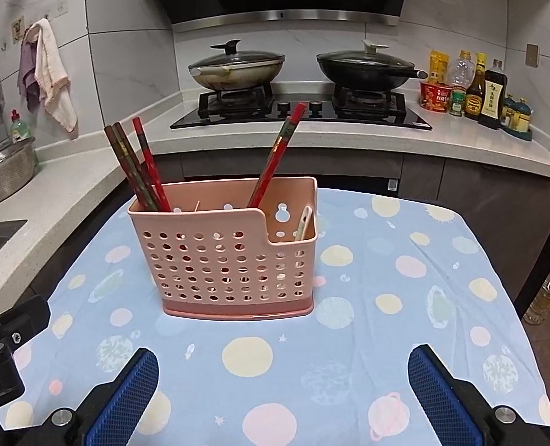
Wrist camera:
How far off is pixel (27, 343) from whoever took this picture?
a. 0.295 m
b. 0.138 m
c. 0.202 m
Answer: a. 0.295 m
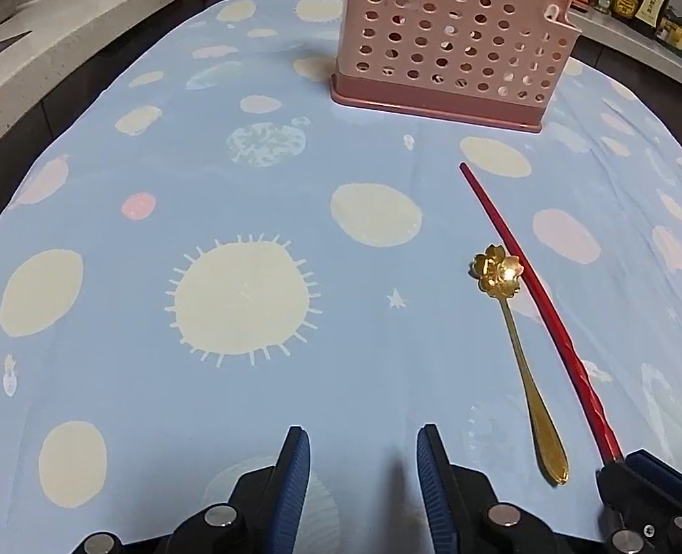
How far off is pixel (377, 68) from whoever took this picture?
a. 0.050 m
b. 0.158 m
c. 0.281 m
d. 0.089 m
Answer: c. 0.281 m
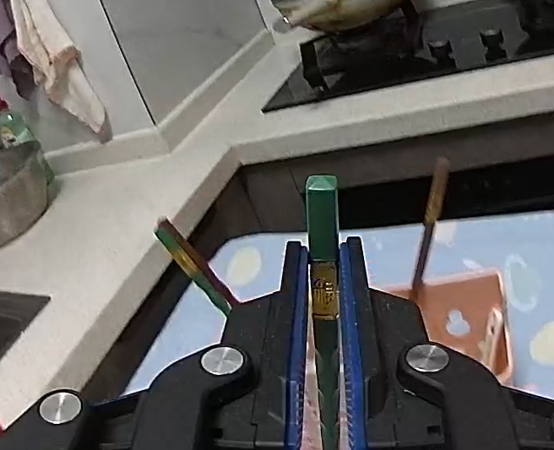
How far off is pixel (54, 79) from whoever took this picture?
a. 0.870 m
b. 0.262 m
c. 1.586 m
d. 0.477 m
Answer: a. 0.870 m
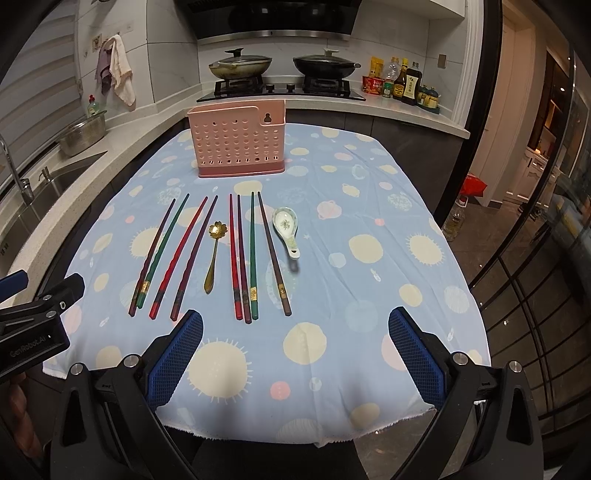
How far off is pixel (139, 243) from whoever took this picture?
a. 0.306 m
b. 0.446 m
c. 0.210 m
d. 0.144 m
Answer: a. 0.306 m
